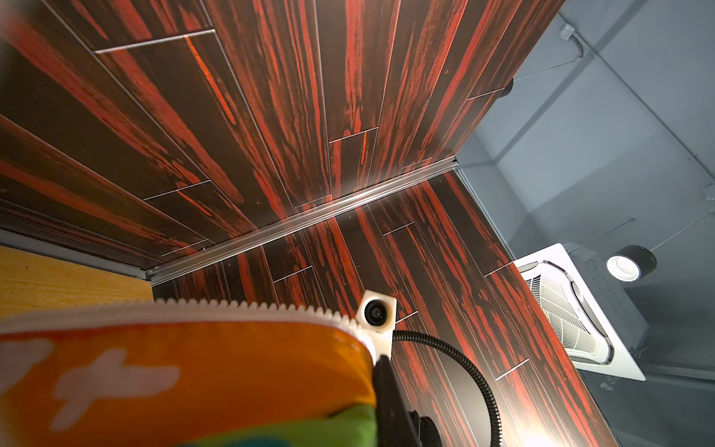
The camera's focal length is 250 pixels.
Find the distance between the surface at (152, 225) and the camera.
49.9 centimetres
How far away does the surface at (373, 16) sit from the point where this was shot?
32.0 centimetres
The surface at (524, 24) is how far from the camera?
44.6 centimetres
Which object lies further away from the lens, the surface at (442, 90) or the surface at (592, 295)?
the surface at (592, 295)
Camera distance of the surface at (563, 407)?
65.2 centimetres
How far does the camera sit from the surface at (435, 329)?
68.4 centimetres
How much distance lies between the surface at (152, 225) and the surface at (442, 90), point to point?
63.8 centimetres
